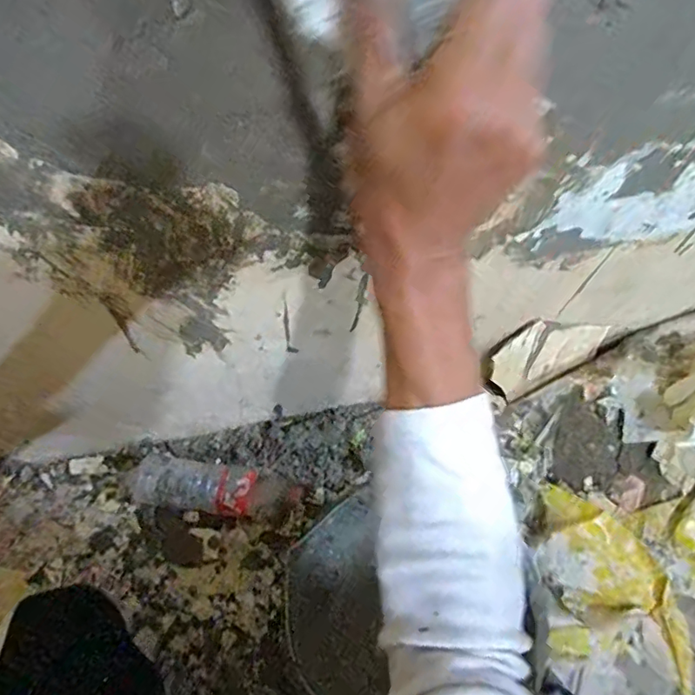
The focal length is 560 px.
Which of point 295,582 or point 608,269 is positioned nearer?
point 608,269

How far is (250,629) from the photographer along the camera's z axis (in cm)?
72.3

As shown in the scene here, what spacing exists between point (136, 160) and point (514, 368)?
0.573m

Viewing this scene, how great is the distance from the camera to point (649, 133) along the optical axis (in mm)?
424

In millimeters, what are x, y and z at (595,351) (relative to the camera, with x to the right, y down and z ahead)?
(360, 7, 809)

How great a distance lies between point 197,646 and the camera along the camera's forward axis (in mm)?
715

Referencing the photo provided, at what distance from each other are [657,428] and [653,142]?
44.7 cm

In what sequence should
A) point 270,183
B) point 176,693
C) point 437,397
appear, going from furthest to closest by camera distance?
point 176,693 > point 270,183 > point 437,397

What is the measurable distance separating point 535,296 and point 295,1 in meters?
0.454

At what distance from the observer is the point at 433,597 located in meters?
0.316

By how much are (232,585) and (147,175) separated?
1.888 ft

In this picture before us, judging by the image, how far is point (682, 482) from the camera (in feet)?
2.489

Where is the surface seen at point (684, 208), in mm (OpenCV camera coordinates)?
(323, -133, 535)

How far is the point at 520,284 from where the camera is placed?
598 mm

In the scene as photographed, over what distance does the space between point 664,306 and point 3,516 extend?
947 millimetres

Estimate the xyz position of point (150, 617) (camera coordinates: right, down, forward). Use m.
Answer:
(-0.259, 0.355, 0.728)

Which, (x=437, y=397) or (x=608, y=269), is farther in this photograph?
(x=608, y=269)

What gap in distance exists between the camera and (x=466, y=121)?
23.7 cm

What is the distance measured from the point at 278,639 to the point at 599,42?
724 millimetres

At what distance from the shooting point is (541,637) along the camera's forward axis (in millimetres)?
568

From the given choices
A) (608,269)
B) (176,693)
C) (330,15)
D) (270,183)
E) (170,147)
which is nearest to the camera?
(330,15)

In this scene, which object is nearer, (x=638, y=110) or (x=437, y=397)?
(x=437, y=397)

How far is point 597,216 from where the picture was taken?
20.14 inches
